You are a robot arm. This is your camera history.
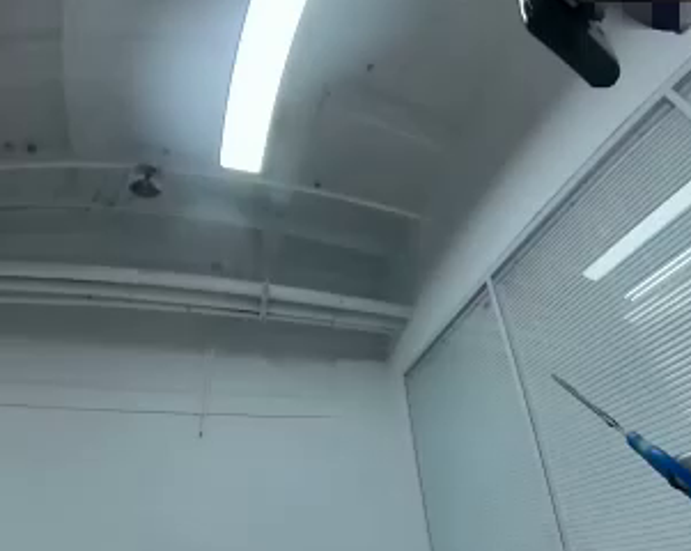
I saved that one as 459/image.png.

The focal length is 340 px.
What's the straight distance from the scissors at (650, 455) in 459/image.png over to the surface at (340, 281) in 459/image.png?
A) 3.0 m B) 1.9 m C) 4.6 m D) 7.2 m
A

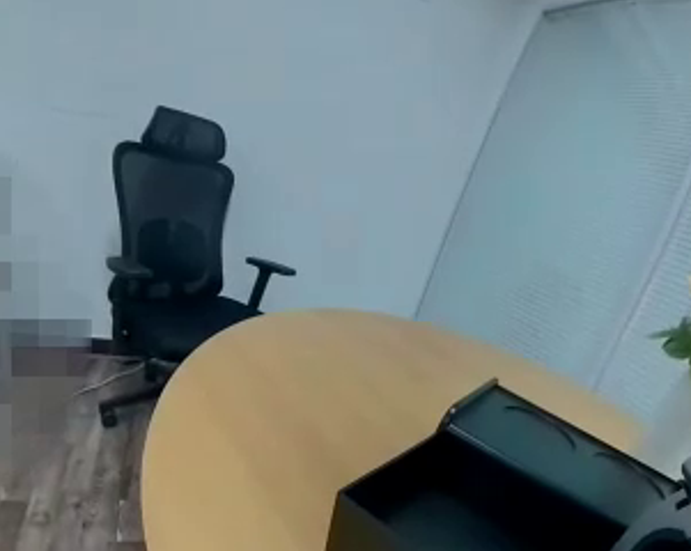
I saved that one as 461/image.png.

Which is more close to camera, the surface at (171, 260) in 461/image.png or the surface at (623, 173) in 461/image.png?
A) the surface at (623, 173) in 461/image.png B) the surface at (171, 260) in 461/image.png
A

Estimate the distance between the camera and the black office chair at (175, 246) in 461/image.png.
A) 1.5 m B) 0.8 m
A

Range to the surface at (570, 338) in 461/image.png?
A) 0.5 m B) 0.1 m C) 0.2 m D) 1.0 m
D

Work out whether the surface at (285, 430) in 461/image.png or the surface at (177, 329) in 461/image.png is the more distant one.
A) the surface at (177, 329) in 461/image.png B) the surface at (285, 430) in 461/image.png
A

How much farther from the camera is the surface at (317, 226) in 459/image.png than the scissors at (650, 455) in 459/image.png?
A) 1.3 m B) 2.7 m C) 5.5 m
B

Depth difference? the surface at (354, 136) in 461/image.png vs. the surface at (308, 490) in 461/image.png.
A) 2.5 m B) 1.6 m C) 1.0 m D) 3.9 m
B

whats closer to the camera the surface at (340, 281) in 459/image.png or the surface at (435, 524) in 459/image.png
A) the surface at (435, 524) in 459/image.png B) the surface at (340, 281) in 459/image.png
A

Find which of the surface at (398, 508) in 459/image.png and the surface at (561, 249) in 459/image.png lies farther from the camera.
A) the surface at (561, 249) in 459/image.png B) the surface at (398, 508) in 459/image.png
B

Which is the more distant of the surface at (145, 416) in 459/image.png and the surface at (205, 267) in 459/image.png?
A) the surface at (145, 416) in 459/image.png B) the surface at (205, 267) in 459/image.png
B

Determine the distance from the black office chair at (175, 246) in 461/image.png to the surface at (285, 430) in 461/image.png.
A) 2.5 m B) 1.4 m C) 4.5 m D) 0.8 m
B

